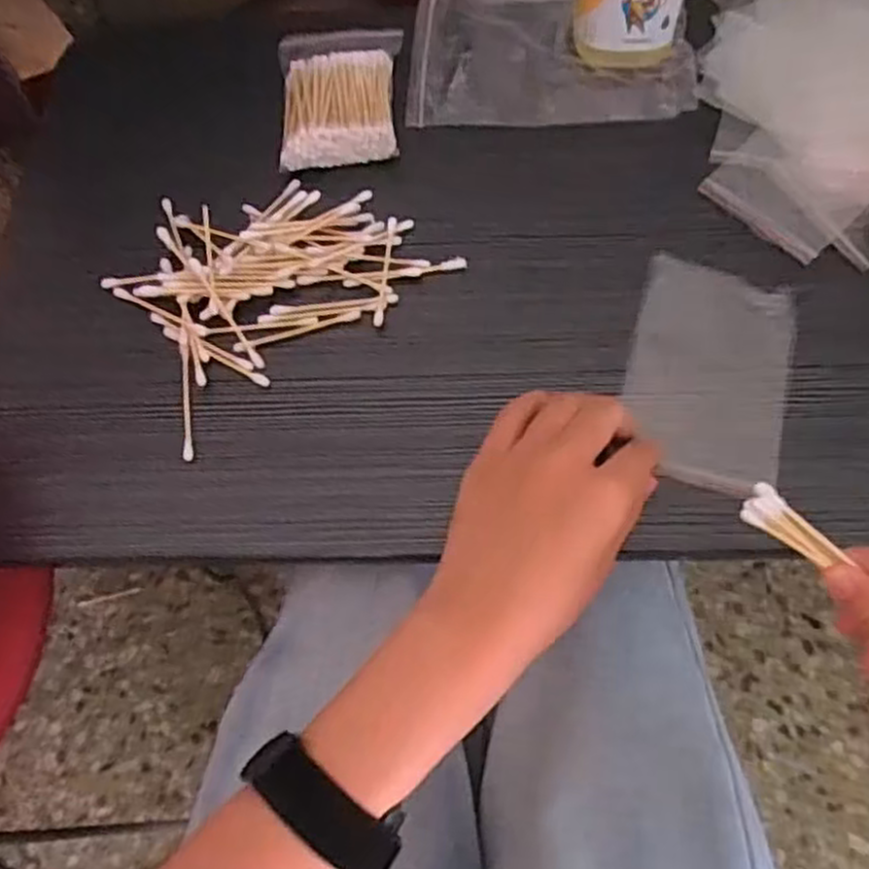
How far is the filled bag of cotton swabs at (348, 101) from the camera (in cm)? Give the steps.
Endpoints: (338, 31), (338, 167)
True size ~ 8.5 cm
Size in the image = 167 - 31 = 136 px
Focal length ~ 760 px
Distance from the camera = focal length * true size / size in the image = 760 * 8.5 / 136 = 47.5 cm
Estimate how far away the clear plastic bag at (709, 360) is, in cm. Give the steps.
Endpoints: (732, 275), (689, 484)
True size ~ 10.9 cm
Size in the image = sqrt((732 - 689)**2 + (484 - 275)**2) = 213 px
Distance from the camera = focal length * true size / size in the image = 760 * 10.9 / 213 = 38.9 cm
